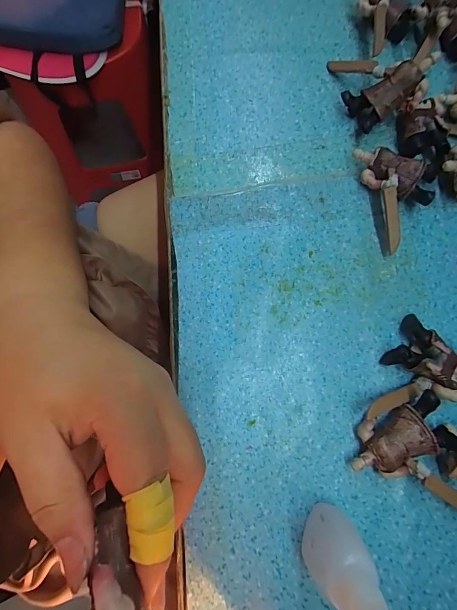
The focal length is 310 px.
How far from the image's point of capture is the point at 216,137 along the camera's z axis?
0.787 ft

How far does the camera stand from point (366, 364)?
8.05 inches

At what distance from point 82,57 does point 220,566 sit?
2.515 feet

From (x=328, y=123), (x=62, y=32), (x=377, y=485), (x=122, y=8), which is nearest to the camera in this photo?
(x=377, y=485)

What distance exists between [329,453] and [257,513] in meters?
0.057

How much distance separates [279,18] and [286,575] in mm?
406

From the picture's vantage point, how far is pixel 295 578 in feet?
0.586

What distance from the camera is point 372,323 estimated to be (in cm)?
20.9

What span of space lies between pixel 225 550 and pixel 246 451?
56 millimetres

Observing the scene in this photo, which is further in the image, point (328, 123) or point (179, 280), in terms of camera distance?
point (328, 123)

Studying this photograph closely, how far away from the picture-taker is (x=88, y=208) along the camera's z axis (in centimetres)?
43.2

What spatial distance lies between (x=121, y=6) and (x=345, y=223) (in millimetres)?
683

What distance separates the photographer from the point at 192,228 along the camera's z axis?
22.4 centimetres

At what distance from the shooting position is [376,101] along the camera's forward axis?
221 mm

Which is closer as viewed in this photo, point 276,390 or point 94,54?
point 276,390

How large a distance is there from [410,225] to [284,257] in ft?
0.314

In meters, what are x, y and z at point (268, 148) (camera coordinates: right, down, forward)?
(0.031, -0.120, 0.237)

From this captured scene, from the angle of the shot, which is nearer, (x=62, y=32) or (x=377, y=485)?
(x=377, y=485)

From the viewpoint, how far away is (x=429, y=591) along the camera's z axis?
0.178m

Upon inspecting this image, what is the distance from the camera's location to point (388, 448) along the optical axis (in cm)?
17.7

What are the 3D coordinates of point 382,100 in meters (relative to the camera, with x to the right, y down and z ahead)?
(0.109, -0.145, 0.219)

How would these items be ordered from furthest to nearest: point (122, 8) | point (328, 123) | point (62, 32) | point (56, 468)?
point (122, 8)
point (62, 32)
point (328, 123)
point (56, 468)

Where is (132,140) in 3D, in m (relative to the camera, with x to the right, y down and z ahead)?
(-0.326, -0.560, 1.053)
